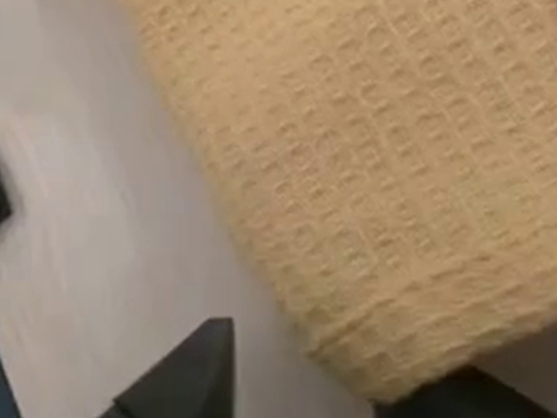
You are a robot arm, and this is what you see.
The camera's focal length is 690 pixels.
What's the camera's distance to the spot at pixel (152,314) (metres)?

0.131

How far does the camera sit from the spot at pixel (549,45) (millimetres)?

98

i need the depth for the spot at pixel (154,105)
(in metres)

0.132

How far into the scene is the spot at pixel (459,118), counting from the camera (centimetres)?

10.2

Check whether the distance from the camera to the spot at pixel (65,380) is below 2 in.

no

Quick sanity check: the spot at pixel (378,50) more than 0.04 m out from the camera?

yes

